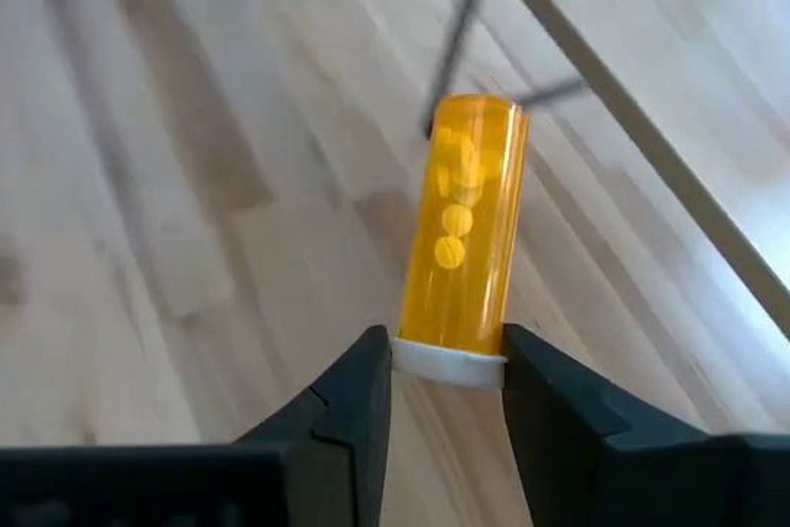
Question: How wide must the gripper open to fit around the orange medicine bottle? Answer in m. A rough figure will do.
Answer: About 0.02 m

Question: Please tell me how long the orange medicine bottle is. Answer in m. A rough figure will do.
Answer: About 0.06 m

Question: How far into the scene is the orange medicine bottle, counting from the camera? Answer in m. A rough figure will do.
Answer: About 0.09 m

